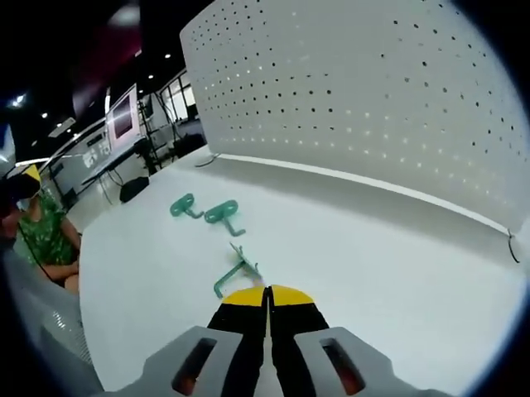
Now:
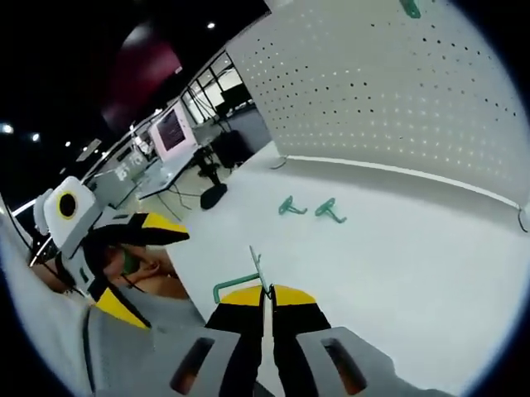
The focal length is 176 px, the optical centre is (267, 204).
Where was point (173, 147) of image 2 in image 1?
[121, 135]
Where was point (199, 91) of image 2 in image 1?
[177, 91]
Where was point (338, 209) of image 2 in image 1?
[240, 218]
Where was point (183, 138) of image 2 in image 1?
[130, 127]
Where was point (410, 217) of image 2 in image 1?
[351, 240]
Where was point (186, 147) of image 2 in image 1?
[131, 137]
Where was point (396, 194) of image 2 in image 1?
[334, 205]
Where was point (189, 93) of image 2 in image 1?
[168, 91]
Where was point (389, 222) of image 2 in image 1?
[312, 245]
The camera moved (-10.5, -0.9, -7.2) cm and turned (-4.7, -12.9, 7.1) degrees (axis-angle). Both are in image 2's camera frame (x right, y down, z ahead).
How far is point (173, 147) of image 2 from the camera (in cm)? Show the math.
Match in image 1: (121, 135)
Lens distortion: too large to triangulate
Estimated depth ≈ 72.0 cm
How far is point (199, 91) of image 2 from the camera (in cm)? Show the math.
Match in image 1: (177, 91)
Lens distortion: too large to triangulate
Estimated depth ≈ 454.6 cm
